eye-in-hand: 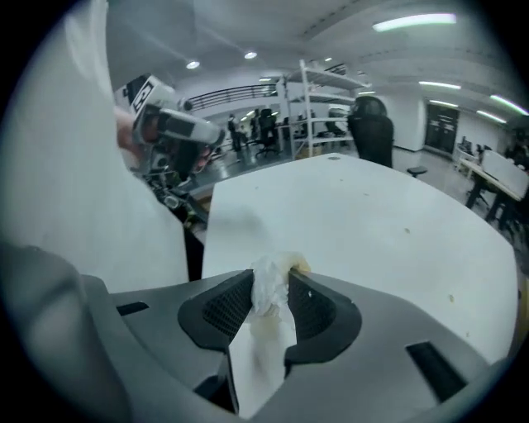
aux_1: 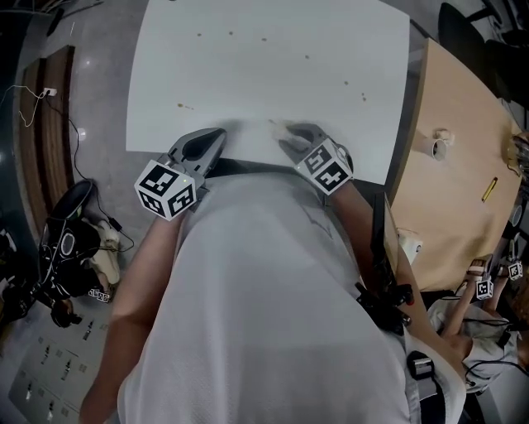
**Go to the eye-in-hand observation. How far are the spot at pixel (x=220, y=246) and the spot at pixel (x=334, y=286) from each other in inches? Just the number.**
7.2

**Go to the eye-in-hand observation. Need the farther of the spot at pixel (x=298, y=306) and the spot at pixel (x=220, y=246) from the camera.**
spot at pixel (x=220, y=246)

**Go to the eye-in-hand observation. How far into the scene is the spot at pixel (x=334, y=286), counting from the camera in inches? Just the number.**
2.6

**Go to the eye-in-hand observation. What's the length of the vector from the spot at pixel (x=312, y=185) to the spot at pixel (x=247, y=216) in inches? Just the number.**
7.2

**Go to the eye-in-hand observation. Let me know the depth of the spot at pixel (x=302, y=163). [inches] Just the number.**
19.4

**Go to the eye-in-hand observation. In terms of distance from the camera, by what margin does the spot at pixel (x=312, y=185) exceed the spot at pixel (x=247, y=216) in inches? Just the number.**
2.3

